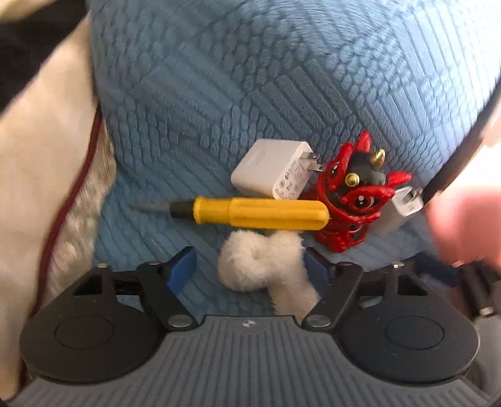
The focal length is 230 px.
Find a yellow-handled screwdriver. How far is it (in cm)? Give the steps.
Pixel: (239, 212)
Edges: (230, 224), (231, 198)
Apparent size = sqrt((231 - 230)**2 + (224 - 198)**2) = 26 px
Real size ~ 1.9 cm
Distance from the camera = focal length * real size / apparent size = 230 * 1.9 / 26 = 16.8 cm
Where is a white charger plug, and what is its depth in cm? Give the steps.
Pixel: (275, 168)
Edges: (236, 166), (312, 171)
Apparent size = sqrt((312 - 236)**2 + (171 - 166)**2) = 76 px
Real size ~ 6.1 cm
Distance from the camera = focal length * real size / apparent size = 230 * 6.1 / 76 = 18.5 cm
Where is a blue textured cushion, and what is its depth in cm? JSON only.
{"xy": [195, 79], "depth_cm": 14.5}
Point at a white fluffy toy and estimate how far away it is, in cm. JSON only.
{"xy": [254, 260], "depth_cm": 14.8}
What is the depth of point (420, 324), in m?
0.05
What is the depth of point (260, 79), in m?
0.15
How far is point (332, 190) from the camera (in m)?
0.16
